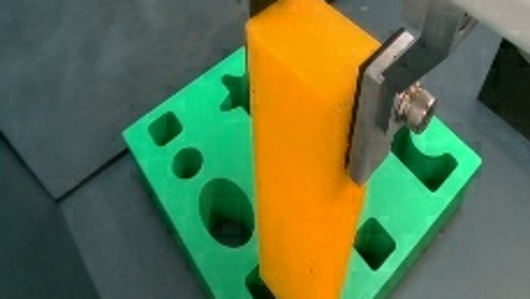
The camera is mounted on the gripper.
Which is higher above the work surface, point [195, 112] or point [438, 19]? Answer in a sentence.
Point [438, 19] is higher.

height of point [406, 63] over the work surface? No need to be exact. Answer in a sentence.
It's 9 in up.

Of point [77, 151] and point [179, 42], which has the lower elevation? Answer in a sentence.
It's point [77, 151].

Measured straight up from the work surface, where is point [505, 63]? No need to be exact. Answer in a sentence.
Its height is 2 in.

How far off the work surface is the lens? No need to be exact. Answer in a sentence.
It's 12 in up.

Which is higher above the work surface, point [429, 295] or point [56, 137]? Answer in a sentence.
It's point [56, 137].

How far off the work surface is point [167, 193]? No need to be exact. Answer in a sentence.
Its height is 2 in.

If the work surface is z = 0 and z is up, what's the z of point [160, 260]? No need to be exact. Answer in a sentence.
Its height is 0 in.

